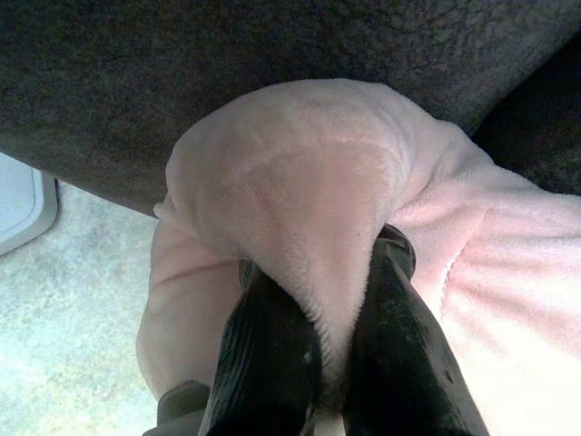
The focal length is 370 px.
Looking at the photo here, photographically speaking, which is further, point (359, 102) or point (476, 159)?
point (476, 159)

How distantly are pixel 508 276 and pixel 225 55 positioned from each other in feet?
0.316

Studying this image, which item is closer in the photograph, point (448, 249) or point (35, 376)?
point (448, 249)

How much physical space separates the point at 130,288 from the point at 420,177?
0.351 meters

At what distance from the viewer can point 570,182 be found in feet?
0.373

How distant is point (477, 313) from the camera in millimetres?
102

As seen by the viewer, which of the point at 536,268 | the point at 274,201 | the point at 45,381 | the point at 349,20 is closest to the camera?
the point at 274,201

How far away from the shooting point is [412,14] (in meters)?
0.083

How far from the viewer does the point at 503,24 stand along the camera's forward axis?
0.297ft

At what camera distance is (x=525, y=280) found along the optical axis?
101mm

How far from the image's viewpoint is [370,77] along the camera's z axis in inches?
3.82

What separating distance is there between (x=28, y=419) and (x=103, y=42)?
396mm

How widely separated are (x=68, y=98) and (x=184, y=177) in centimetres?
6.4

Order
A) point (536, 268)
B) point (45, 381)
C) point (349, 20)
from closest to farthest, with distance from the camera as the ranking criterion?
point (349, 20) → point (536, 268) → point (45, 381)

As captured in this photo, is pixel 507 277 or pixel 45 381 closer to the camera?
pixel 507 277

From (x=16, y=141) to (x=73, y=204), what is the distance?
1.000 ft

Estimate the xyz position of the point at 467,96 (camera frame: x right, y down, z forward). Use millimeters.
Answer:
(55, -37, 114)

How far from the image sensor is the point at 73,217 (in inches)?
15.70

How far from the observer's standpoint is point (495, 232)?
10.5 cm

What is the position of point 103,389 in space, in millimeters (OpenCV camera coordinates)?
(-182, 169, 355)

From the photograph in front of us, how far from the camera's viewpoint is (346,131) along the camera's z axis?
63 millimetres

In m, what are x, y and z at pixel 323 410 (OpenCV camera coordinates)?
(0.005, 0.032, 0.060)

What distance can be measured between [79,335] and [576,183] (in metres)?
0.413
